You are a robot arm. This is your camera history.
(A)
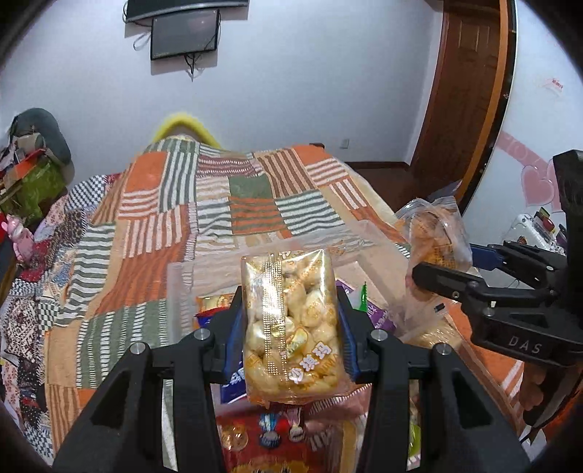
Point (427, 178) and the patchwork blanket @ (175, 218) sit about 2.13 m from each other.
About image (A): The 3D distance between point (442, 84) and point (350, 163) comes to 1.21 m.
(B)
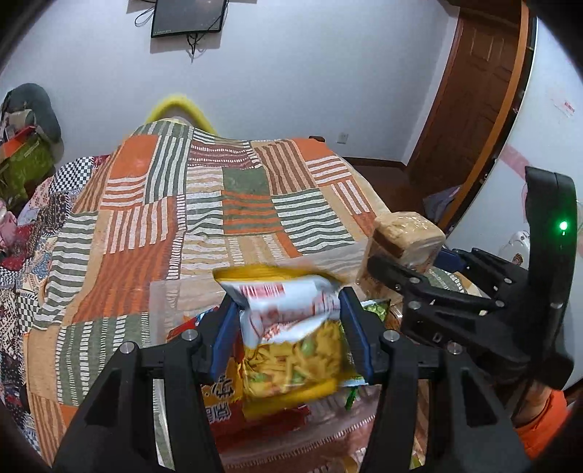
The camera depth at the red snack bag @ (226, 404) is 0.09 m.
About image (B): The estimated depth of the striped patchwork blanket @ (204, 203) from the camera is 0.43 m.
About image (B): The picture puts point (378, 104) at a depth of 1.51 m.
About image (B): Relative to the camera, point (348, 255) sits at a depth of 0.35 m.
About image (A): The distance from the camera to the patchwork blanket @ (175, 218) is 0.45 m.
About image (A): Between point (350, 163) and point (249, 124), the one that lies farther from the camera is point (350, 163).
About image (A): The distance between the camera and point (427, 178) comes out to 1.82 m.
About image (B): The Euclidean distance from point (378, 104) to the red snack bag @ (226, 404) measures 1.98 m.
